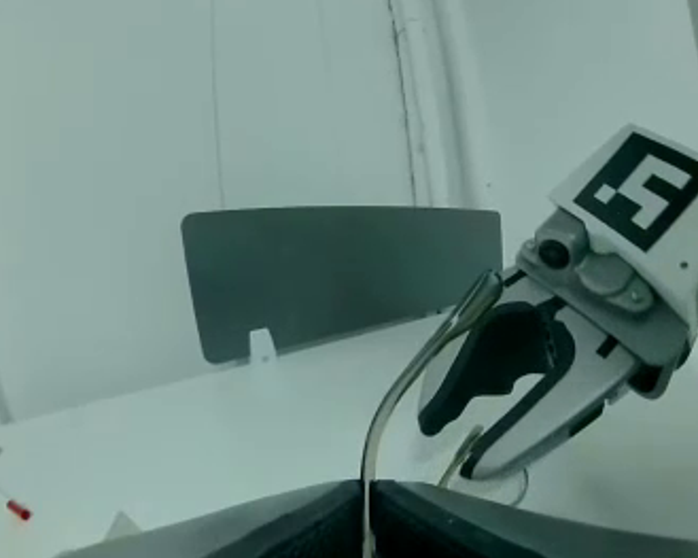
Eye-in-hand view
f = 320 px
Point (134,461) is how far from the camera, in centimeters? 24.8 centimeters
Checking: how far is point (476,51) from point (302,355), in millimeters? 1093 millimeters
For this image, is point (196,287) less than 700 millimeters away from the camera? yes
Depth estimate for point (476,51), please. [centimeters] 93.1 centimeters
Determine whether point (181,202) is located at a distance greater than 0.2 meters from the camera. yes
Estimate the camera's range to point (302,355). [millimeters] 541 millimeters
